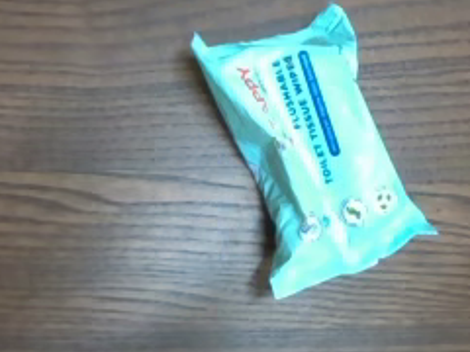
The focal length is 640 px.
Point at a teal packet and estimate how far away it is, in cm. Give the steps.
Location: (282, 77)
Edges: (279, 36), (357, 270)
Size in the image = √((357 − 279)² + (270 − 36)²) = 247 px
True size ≈ 11.3 cm
Distance from the camera = focal length × true size ÷ size in the image = 640 × 11.3 ÷ 247 = 29.3 cm
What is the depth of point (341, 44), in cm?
29.8
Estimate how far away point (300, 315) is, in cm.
30.7
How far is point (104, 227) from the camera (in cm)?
29.1
